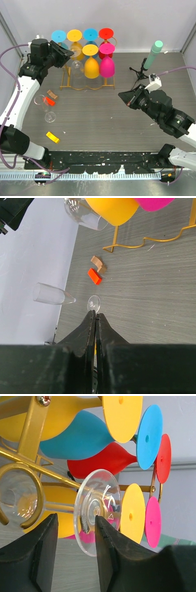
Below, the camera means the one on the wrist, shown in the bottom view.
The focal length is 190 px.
**Determine if the end effector, advanced 25mm along its pointing direction, would still be short of the rack @ (x=29, y=432).**
No.

**is the rack @ (x=29, y=432) more right than the gripper fingers**
No.

